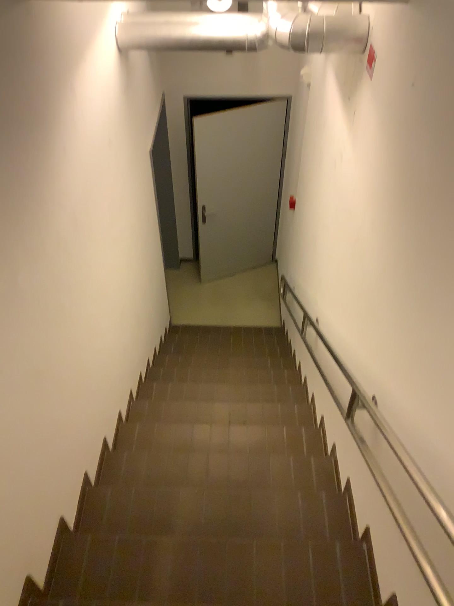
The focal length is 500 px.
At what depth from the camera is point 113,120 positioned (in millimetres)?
2756

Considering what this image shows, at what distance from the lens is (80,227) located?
215cm

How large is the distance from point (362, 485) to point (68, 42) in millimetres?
2086

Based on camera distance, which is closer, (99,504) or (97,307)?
(99,504)

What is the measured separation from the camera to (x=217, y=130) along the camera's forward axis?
15.1ft

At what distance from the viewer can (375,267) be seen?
1845 mm

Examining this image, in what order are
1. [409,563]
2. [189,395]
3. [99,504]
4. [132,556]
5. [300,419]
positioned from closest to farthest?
[409,563] → [132,556] → [99,504] → [300,419] → [189,395]

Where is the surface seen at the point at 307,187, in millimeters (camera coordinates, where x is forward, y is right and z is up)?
(3625, 589, 793)

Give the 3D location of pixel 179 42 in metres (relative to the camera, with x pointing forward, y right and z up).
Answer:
(2.65, -0.25, 1.35)

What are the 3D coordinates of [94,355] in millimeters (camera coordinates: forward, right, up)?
(2396, -629, -279)

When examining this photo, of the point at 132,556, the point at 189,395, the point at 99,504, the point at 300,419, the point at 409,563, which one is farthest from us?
the point at 189,395

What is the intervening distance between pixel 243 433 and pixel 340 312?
98 centimetres

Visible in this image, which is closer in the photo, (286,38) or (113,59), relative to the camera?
(286,38)

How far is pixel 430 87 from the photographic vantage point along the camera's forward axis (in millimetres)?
1360

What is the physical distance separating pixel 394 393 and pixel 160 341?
10.6 ft

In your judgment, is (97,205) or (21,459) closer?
(21,459)

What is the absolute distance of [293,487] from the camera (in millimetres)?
2297

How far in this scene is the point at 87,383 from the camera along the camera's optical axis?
229 cm

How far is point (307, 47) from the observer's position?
2.10 m

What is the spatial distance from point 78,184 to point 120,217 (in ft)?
2.69

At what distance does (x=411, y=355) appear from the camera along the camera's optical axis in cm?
145

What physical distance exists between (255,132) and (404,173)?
138 inches

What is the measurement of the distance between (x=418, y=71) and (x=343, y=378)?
1.41 metres
